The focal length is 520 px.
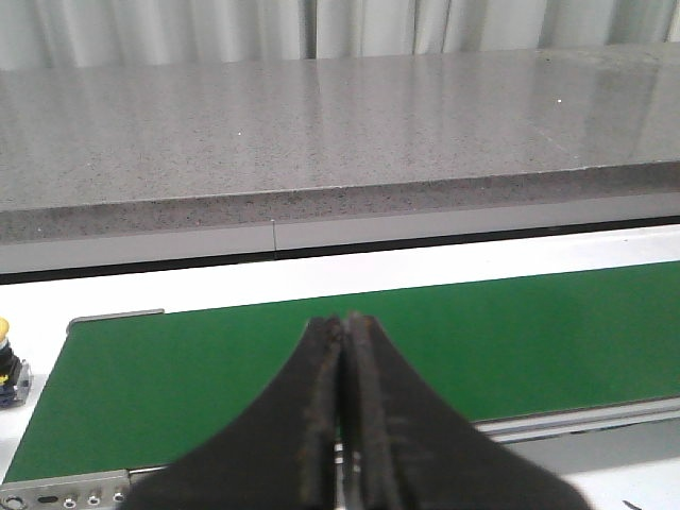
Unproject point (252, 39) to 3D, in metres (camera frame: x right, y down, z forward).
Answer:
(-0.189, -0.409, 1.116)

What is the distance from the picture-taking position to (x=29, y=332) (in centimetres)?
53.1

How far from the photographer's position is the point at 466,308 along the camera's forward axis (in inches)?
17.55

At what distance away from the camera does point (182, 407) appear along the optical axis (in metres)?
0.36

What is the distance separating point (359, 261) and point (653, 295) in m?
0.30

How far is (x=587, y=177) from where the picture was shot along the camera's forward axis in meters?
0.63

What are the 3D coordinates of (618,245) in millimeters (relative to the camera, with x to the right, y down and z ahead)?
(345, 18, 651)

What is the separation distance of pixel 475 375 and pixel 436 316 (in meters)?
0.07

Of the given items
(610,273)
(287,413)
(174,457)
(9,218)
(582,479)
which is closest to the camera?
(287,413)

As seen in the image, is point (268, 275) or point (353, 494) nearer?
point (353, 494)

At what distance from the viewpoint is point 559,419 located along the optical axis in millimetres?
352

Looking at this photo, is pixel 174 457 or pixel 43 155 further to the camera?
pixel 43 155

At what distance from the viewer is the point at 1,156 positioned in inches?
26.55

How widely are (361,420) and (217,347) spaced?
0.35 m

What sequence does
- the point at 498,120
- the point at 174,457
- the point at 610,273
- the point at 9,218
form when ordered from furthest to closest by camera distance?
1. the point at 498,120
2. the point at 9,218
3. the point at 610,273
4. the point at 174,457

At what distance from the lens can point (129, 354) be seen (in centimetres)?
40.7

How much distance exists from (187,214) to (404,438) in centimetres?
54.5

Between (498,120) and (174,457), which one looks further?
(498,120)

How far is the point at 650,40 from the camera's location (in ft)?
4.05

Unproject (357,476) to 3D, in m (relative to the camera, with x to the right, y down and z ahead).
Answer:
(0.003, 0.039, 0.083)

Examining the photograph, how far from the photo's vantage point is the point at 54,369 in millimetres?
396

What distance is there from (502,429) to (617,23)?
3.889 ft

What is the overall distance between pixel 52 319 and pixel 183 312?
192 mm
